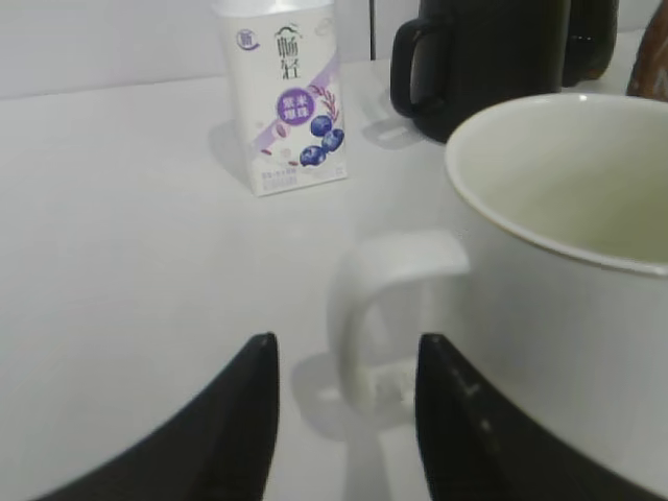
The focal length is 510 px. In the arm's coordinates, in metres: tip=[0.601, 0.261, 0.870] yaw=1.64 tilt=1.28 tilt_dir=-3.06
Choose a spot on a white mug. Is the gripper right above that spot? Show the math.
White mug: at (564, 262)
Going straight down, the gripper lands at: (348, 475)
Error right in the picture ≈ 0.043 m
Error up in the picture ≈ 0.001 m
Picture right, in the arm's axes = (cos(yaw), sin(yaw)) = (cos(1.64), sin(1.64)) = (-0.069, 0.998)
Picture up, in the arm's axes = (-sin(yaw), cos(yaw)) = (-0.998, -0.069)
Move = error right * picture right + error up * picture up = 0.043 * (-0.069, 0.998) + 0.001 * (-0.998, -0.069) = (-0.004, 0.043) m
Goal = tip + move = (0.601, 0.261) + (-0.004, 0.043) = (0.597, 0.304) m
Distance to move = sqrt((-0.004)^2 + 0.043^2) = 0.043 m
Lined up (within 0.02 m)? 0.043 >= 0.02, so no
